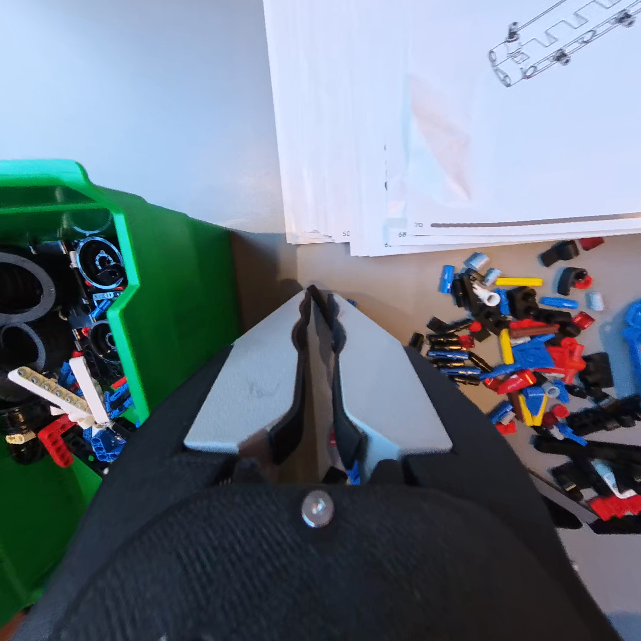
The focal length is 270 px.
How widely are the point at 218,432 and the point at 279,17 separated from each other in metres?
0.183

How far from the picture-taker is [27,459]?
0.655 ft

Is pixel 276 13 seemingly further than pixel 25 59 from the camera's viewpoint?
No

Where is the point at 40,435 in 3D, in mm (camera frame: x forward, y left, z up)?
(192, 200, -82)

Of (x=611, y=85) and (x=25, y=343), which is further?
(x=25, y=343)

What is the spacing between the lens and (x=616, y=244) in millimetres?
141

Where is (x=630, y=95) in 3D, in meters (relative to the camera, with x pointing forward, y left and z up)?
(0.110, -0.127, 0.092)

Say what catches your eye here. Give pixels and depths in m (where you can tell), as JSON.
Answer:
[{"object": "open instruction booklet", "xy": [451, 139], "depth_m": 0.128}, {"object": "green bin", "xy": [166, 312], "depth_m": 0.092}, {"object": "small black pin", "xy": [316, 294]}]

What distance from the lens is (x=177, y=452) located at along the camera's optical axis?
0.063 meters

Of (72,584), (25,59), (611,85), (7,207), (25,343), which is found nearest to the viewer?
(72,584)

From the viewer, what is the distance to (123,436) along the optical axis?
0.206 meters

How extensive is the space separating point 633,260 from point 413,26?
0.527 feet

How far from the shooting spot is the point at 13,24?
0.144m

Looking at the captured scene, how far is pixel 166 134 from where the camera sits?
0.152 metres

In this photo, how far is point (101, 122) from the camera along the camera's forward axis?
0.504 feet

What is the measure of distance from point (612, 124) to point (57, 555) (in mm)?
470

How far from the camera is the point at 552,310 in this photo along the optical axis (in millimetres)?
150

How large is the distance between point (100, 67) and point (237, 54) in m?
0.078
